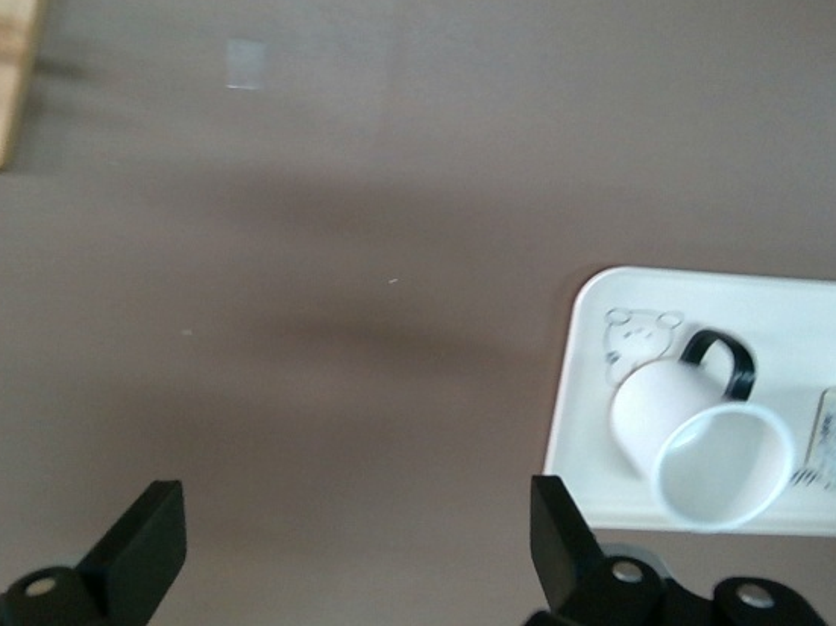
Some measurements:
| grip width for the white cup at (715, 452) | 8.7 cm |
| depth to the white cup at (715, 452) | 44.0 cm |
